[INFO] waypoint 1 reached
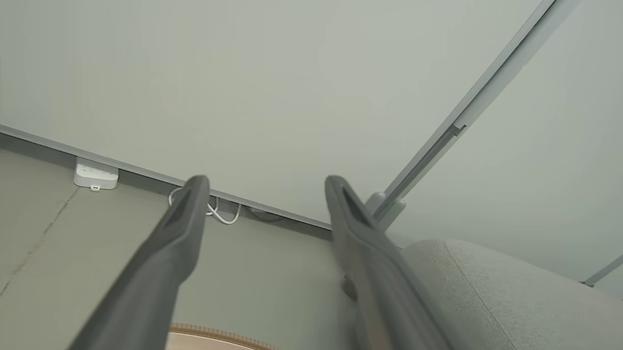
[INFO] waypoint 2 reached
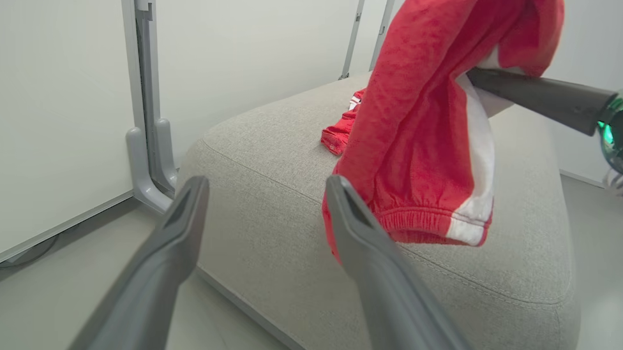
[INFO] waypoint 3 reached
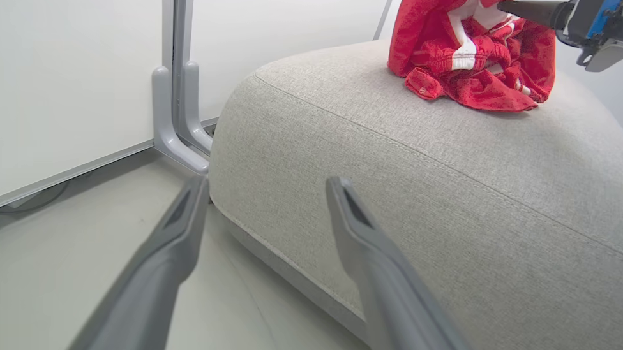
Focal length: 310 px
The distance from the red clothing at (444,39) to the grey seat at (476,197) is 8.0 inches.
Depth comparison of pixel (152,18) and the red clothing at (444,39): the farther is pixel (152,18).
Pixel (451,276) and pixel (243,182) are 10.8 inches apart.
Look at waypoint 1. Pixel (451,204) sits 39.6 inches from the camera.
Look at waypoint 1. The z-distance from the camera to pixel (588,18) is 27.9 inches.
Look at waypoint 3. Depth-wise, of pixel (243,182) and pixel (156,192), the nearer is pixel (243,182).
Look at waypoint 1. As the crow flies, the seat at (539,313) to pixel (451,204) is 19.7 inches.
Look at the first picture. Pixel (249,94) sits 26.2 inches from the camera.
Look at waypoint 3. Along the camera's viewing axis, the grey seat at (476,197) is 11.9 inches out.
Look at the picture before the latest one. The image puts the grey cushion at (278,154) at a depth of 17.6 inches.
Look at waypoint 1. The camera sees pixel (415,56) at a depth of 27.2 inches.
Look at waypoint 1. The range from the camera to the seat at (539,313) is 20.8 inches.
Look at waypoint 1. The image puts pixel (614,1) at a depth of 27.3 inches.
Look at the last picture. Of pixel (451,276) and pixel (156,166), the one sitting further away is pixel (156,166).
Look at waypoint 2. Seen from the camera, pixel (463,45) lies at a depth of 7.4 inches.
